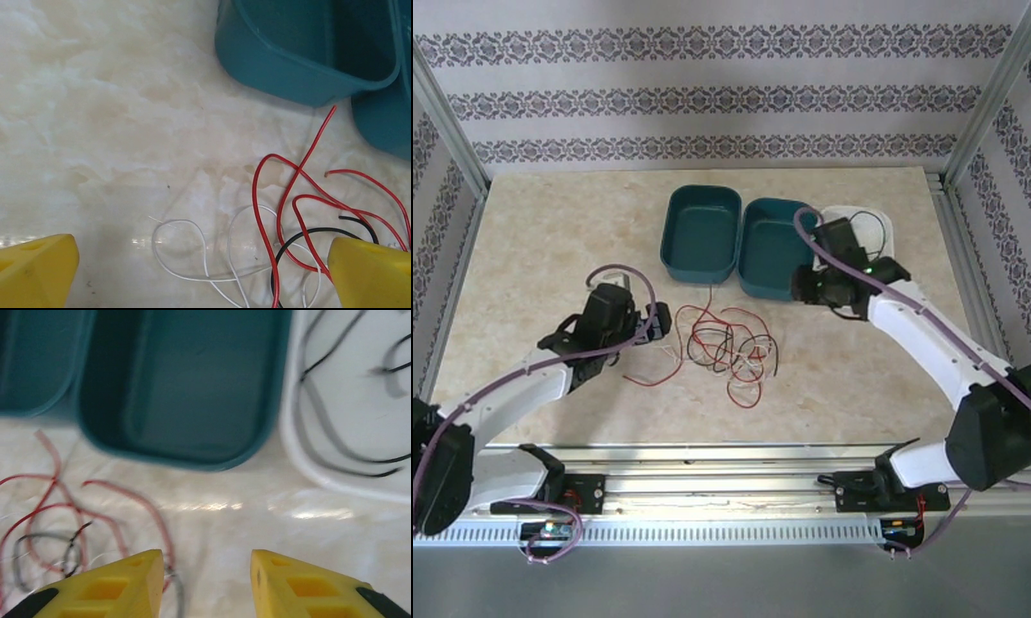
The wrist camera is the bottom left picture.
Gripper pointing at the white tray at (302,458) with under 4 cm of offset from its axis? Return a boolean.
false
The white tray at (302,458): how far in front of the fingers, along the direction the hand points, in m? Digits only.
0.086
